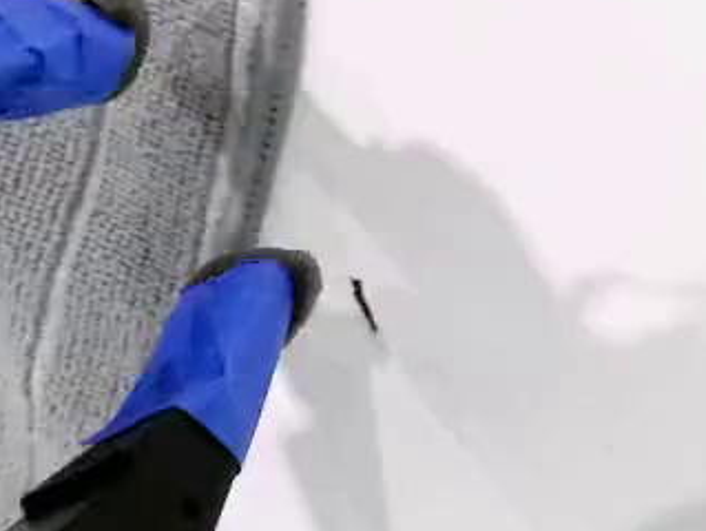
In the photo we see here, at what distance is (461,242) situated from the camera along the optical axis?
17.6cm

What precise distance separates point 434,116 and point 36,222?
8.3 centimetres

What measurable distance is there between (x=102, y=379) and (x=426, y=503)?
0.224 ft

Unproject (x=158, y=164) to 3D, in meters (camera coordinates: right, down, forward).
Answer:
(-0.037, -0.019, 0.189)

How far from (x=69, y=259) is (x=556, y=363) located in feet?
0.314

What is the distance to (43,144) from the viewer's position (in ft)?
0.637

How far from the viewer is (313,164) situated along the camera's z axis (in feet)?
0.594

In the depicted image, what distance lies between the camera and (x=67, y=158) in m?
0.193

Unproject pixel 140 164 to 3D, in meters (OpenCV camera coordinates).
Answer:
(-0.040, -0.019, 0.190)

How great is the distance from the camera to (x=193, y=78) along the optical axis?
181 mm

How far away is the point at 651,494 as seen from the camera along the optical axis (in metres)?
0.177

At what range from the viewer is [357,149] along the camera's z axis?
17.8 cm

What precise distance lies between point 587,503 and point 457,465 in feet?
0.076

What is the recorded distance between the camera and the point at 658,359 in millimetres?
172

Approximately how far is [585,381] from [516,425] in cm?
1.5

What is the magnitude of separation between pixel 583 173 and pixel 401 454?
0.201 ft

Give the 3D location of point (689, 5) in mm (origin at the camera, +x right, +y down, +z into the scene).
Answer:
(54, -42, 158)

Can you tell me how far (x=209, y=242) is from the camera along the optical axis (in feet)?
0.622
